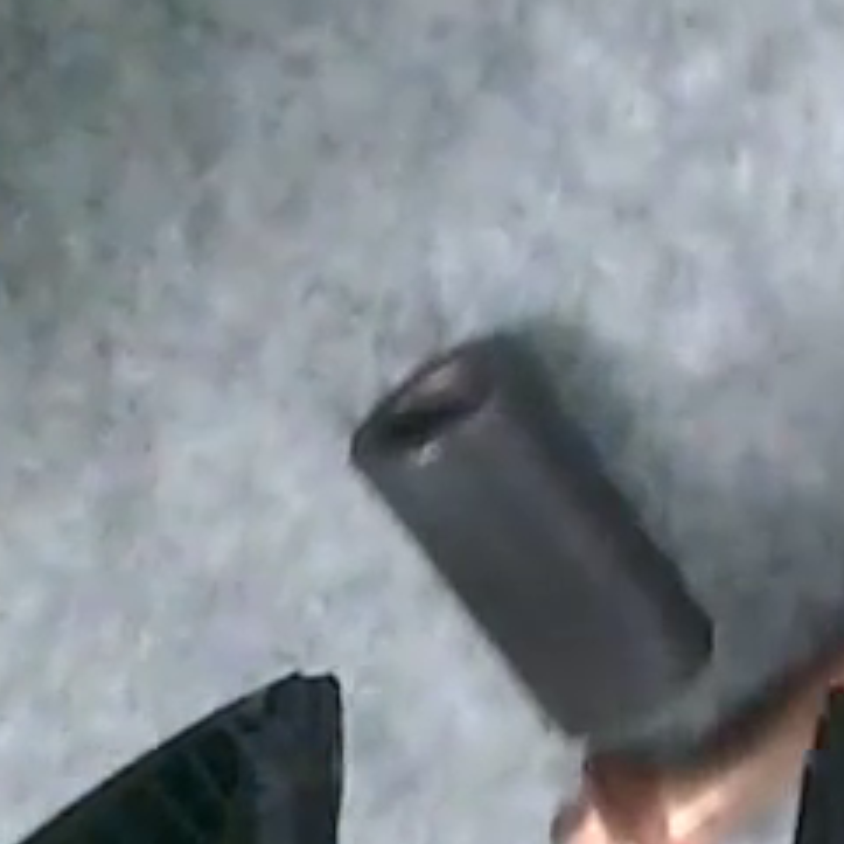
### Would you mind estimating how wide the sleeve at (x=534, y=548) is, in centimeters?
1.8

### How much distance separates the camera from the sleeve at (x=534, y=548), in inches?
5.4

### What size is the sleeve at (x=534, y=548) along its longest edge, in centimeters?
3.8

